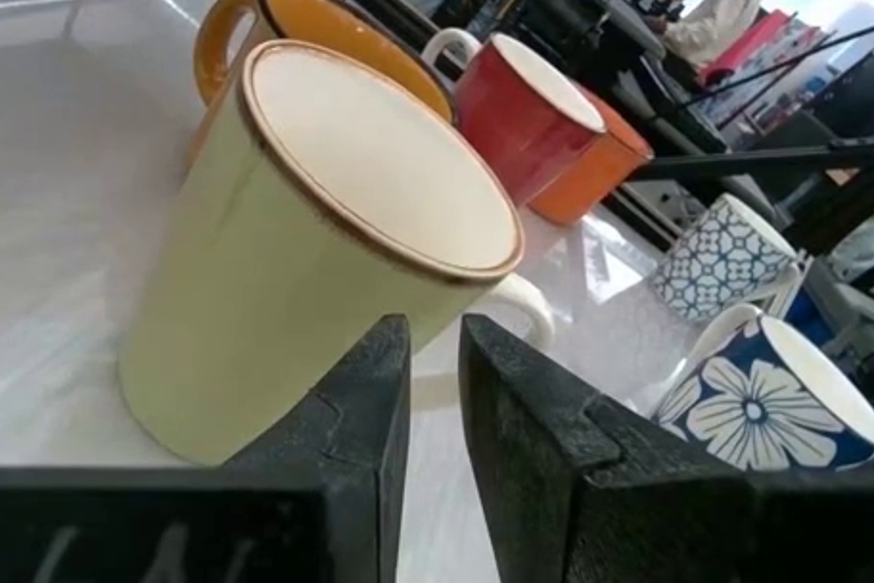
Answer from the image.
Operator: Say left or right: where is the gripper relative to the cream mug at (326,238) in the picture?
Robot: right
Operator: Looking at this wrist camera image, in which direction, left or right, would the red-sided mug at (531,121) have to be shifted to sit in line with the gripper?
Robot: left
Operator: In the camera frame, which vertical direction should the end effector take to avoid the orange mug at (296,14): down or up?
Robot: down
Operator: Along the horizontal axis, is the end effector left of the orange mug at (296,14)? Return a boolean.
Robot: false
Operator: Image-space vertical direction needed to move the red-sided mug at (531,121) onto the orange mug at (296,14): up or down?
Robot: up
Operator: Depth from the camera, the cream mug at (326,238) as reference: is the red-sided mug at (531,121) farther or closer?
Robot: farther
